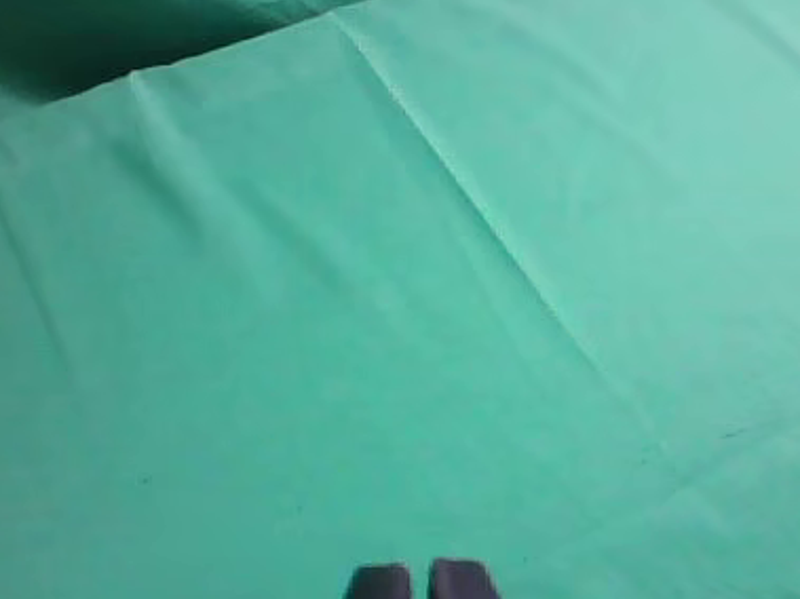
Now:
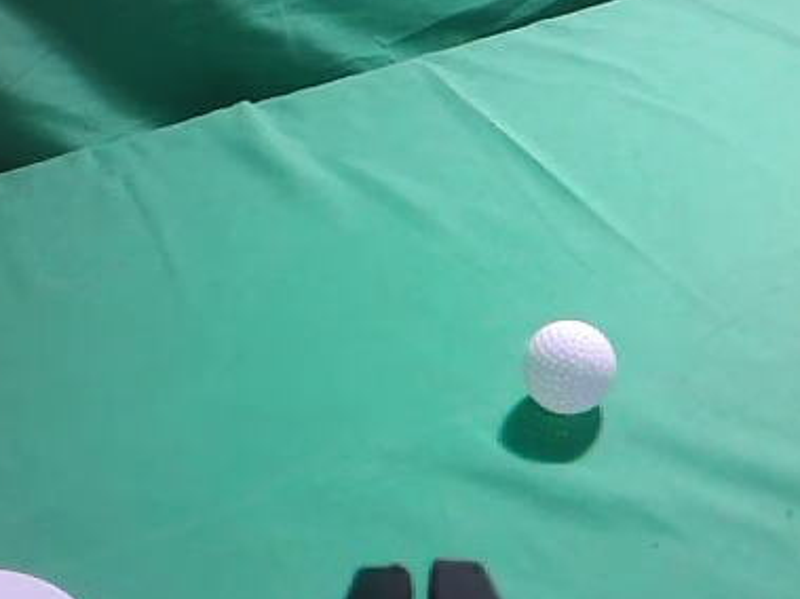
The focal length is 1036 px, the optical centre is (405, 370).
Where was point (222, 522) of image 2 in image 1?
out of view
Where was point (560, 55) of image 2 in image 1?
[500, 28]
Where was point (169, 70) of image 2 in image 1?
[34, 31]
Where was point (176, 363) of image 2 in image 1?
[79, 513]
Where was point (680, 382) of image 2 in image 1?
[635, 567]
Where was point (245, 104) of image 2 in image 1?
[134, 79]
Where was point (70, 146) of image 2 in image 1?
out of view
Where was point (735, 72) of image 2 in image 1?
[694, 77]
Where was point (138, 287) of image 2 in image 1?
[24, 386]
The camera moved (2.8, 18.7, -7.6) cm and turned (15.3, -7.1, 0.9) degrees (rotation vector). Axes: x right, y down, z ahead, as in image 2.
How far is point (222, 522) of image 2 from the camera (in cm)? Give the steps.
In image 1: out of view, so can't triangulate
Depth ≈ 42.8 cm
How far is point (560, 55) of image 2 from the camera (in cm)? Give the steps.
In image 1: (500, 28)
Lens distortion: small
With the camera's turn undone = (500, 28) rotated by (-15.3, 7.1, -0.9) degrees = (621, 311)
Parallax in y = 311 − 55 = 256 px
Pixels from centre = 311 − 370 = -59 px
Depth = (focal length × move down − pixels from centre × move ahead) ÷ parallax = (1036 × 18.7 − (-59) × (-7.6)) ÷ 256 = (19373.2 − 448.4) ÷ 256 = 18924.8 ÷ 256 = 73.9 cm
